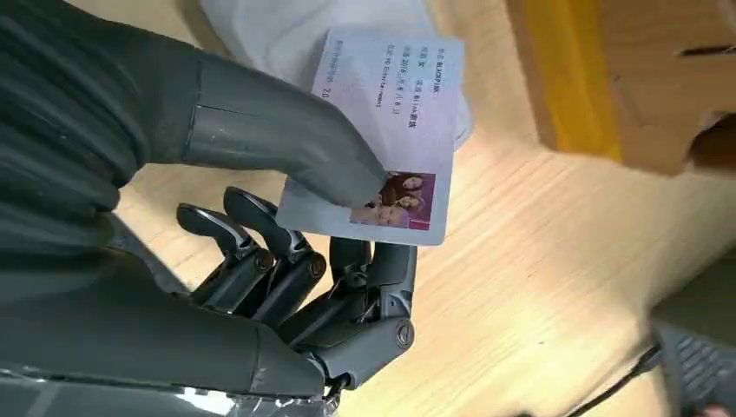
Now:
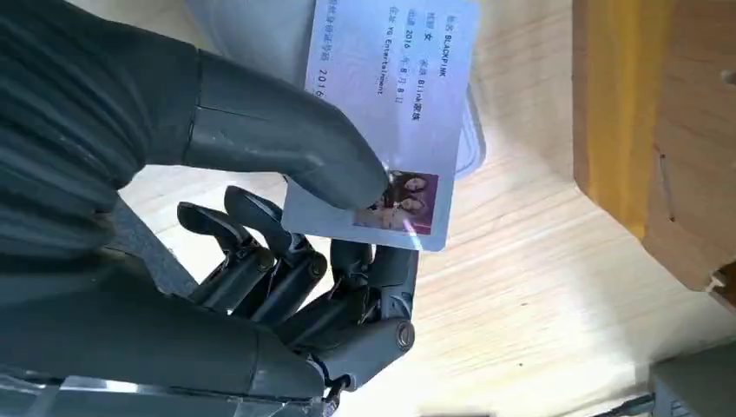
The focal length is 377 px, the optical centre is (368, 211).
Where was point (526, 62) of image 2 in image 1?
[481, 45]
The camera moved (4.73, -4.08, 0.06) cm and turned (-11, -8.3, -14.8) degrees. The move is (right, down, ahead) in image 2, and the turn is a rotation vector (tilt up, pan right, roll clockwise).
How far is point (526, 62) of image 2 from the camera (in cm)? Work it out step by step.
Match in image 1: (481, 45)
Lens distortion: small
Corrected for the turn = (481, 45) rotated by (11, 8.3, 14.8) degrees = (617, -15)
Parallax in x = 617 − 526 = 91 px
Pixels from centre = 617 − 368 = 249 px
Depth = (focal length × move right − pixels from centre × move ahead) ÷ parallax = (377 × 4.73 − 249 × 0.06) ÷ 91 = (1783.21 − 14.94) ÷ 91 = 1768.27 ÷ 91 = 19.4 cm
